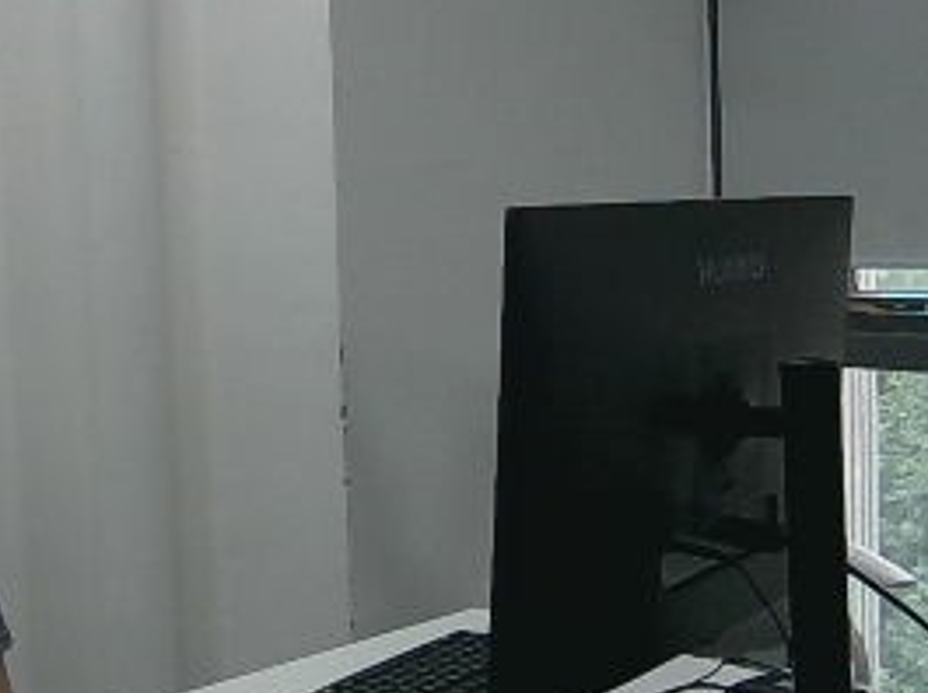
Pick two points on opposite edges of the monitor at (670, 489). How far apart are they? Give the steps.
True size ≈ 31.8 cm
Endpoints: (670, 201), (670, 656)
Size in pixels = 656 − 201 = 455 px
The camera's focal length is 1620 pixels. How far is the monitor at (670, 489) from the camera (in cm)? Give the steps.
Depth = focal length × true size ÷ size in pixels = 1620 × 31.8 ÷ 455 = 113.2 cm
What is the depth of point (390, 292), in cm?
238.4
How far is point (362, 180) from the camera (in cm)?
233.6
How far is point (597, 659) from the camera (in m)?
1.055
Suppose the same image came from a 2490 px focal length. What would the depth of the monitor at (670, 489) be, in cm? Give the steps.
Depth = focal length × true size ÷ size in pixels = 2490 × 31.8 ÷ 455 = 174.0 cm
